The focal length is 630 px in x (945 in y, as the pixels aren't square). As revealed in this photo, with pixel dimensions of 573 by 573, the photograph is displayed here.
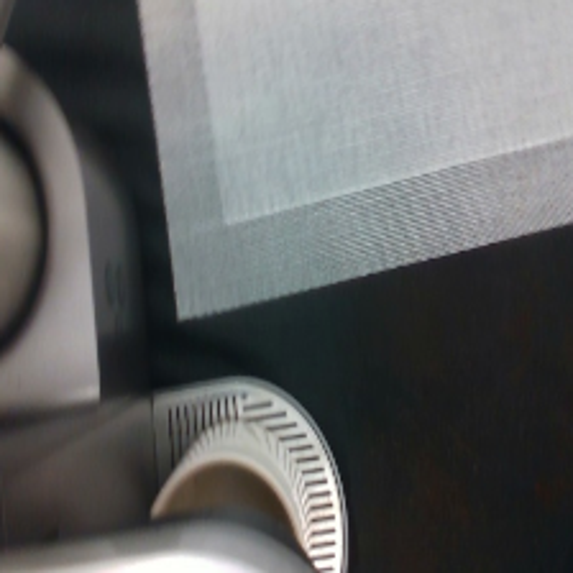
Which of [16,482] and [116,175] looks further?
[116,175]

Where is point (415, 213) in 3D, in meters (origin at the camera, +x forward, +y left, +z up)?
(0.466, -0.089, 0.036)

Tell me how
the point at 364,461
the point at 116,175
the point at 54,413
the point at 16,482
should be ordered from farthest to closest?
1. the point at 364,461
2. the point at 116,175
3. the point at 54,413
4. the point at 16,482

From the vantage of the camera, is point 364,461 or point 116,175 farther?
point 364,461

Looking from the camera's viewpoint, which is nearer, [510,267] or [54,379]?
[54,379]

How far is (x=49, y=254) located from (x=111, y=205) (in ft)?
0.207

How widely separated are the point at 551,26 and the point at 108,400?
1.185 feet

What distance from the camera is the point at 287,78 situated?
18.44 inches

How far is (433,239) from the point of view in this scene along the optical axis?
1.526 feet

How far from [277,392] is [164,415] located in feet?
0.258

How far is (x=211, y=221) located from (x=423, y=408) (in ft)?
0.594

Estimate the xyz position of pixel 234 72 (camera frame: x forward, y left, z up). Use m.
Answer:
(0.468, 0.046, 0.106)

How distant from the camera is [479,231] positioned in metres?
0.466

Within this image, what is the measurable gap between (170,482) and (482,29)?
0.313 meters

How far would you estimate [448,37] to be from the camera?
47.0 cm

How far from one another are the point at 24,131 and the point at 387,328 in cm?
25.8

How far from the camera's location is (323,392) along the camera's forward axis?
46.0 cm

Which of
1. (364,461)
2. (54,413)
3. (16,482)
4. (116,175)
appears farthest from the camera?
(364,461)

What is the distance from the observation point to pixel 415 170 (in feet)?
1.532

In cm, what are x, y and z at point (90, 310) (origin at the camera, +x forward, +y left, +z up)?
(32.6, 10.6, -0.8)

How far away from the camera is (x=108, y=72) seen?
1.524 ft

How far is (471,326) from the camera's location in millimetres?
463

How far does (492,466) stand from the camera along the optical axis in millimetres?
460
